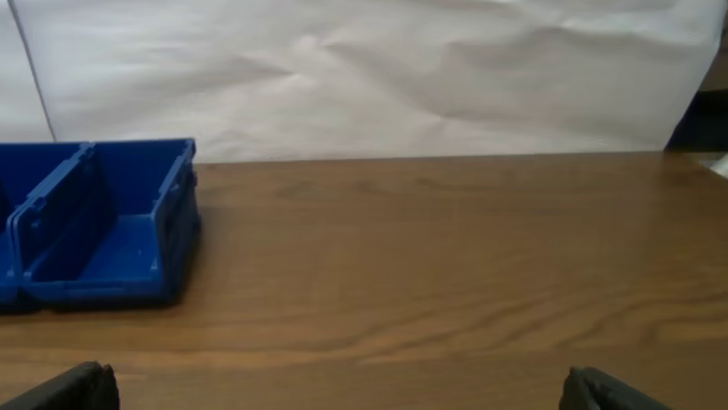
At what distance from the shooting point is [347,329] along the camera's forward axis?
0.347 m

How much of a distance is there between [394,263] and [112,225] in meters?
0.276

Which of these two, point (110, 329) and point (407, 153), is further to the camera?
point (407, 153)

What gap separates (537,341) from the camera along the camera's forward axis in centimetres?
34.5

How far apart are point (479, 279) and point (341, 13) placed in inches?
12.84

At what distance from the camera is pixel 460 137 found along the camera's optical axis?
2.062ft

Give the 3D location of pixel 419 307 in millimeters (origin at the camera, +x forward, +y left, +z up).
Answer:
(372, -42, -80)

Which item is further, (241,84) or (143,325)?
(241,84)

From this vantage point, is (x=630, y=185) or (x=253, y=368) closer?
(x=253, y=368)

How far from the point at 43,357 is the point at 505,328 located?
0.325m

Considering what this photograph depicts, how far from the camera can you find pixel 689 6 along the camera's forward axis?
591 millimetres

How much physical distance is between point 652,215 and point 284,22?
1.464 ft

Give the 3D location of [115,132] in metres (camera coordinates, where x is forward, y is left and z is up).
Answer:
(0.560, 0.296, 0.086)

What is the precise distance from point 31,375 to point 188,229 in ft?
0.517

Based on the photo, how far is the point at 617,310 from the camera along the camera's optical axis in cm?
37.8

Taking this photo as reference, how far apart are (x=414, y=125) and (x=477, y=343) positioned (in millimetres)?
335

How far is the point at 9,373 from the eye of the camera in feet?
0.978

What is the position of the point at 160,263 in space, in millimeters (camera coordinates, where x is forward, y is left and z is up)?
(336, 145, -42)

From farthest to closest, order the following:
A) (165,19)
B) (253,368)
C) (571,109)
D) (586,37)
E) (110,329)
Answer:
(571,109)
(586,37)
(165,19)
(110,329)
(253,368)

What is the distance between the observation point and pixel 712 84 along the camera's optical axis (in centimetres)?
66.0

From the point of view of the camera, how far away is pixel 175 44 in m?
0.524

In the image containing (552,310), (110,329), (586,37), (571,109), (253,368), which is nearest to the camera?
(253,368)

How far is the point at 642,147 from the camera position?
26.62 inches
